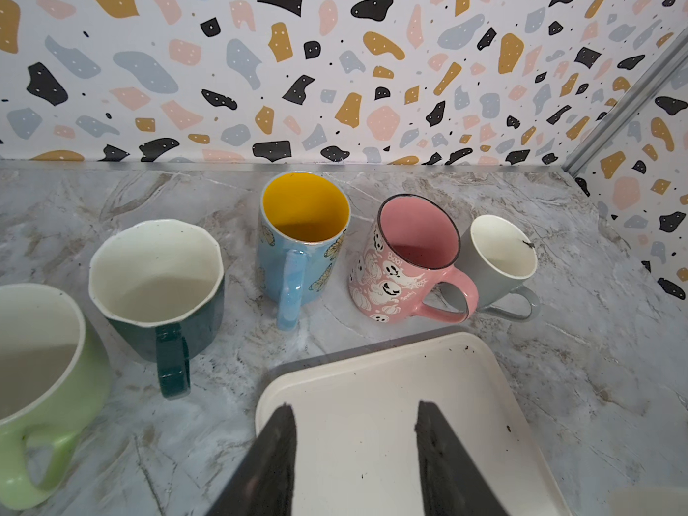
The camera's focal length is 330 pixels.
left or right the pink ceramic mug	right
